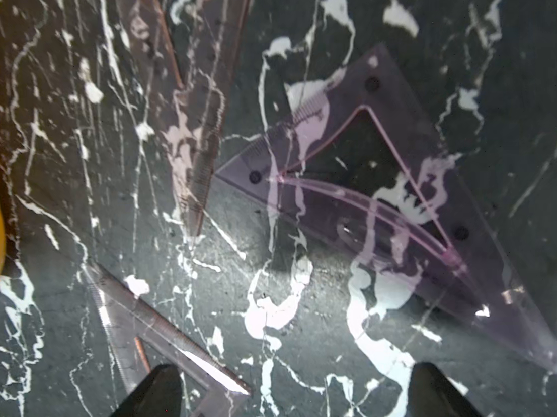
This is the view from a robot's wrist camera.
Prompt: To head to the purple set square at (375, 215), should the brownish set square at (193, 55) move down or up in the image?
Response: down

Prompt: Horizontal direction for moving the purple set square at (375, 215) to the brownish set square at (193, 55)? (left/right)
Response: left

